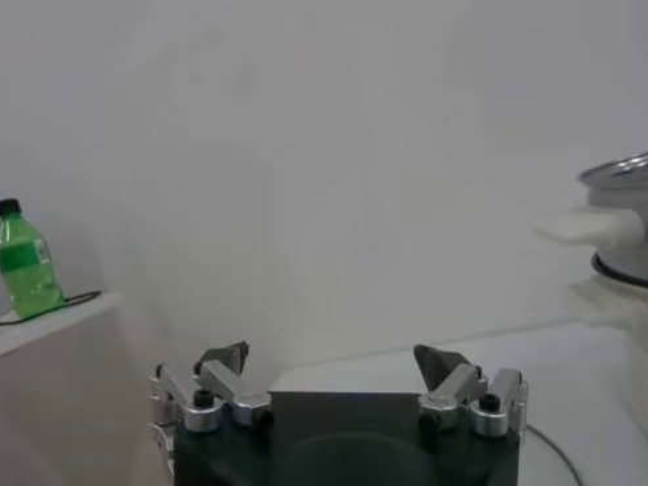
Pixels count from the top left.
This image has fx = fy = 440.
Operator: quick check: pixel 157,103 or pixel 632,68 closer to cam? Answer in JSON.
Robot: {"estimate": "pixel 632,68"}
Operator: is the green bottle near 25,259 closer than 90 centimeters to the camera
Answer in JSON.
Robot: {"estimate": true}
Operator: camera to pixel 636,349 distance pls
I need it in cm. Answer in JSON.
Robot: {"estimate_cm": 32.7}
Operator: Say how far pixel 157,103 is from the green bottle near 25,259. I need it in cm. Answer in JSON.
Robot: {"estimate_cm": 32.1}
